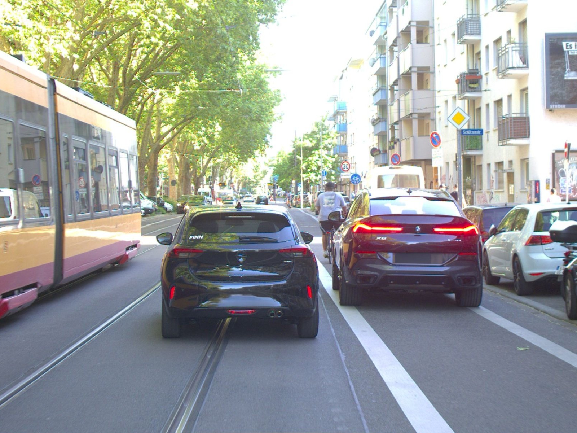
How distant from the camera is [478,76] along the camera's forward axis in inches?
2302

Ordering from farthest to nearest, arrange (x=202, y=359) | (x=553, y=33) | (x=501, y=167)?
1. (x=501, y=167)
2. (x=553, y=33)
3. (x=202, y=359)

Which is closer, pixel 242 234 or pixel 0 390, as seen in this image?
pixel 0 390

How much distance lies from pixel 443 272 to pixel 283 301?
176 inches

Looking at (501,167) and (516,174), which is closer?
(516,174)

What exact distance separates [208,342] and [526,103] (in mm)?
39604

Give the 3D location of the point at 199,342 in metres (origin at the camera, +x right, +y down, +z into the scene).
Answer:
(-0.93, 1.32, 12.98)

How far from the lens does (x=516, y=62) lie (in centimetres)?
4846

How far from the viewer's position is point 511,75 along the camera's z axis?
164 ft

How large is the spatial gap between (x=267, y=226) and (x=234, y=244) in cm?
57

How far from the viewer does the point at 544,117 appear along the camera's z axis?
47403mm

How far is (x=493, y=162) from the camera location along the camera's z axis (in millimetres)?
58827

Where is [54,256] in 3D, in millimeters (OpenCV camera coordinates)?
(-3122, 528, 16463)

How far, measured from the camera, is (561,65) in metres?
45.6

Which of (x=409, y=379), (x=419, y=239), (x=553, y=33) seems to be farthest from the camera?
(x=553, y=33)

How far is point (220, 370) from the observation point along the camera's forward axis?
10868 millimetres

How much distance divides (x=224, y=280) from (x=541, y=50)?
37182 mm

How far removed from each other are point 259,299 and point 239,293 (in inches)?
8.3

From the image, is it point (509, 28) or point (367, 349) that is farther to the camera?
point (509, 28)

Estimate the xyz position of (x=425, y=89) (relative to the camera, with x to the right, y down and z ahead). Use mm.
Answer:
(8309, -7633, 74962)

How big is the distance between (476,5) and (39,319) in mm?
49777

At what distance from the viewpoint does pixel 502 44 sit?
56142 millimetres

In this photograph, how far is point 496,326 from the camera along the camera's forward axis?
15237 mm
